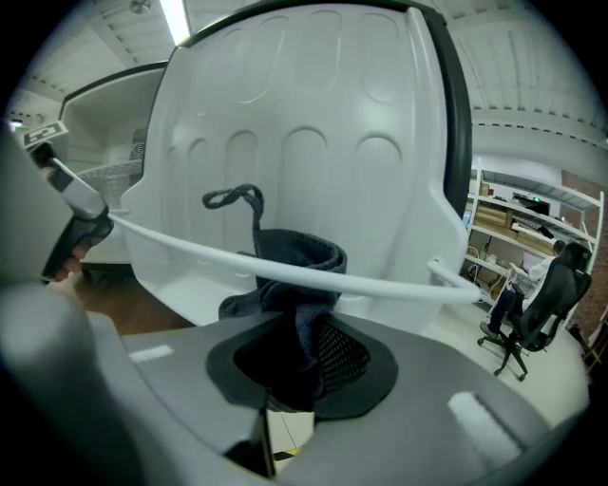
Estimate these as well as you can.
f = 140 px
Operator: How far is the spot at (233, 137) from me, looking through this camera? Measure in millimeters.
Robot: About 114mm.
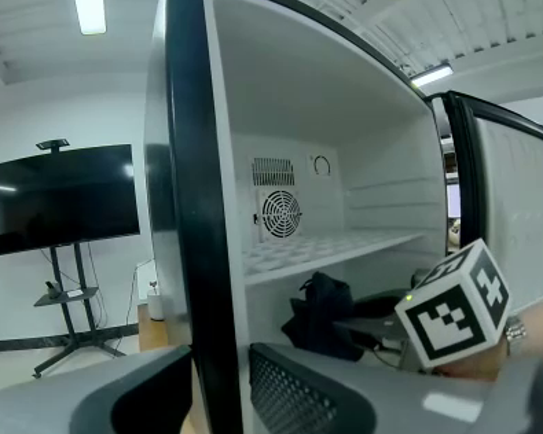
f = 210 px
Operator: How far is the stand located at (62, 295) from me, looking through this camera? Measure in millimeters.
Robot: About 946mm.
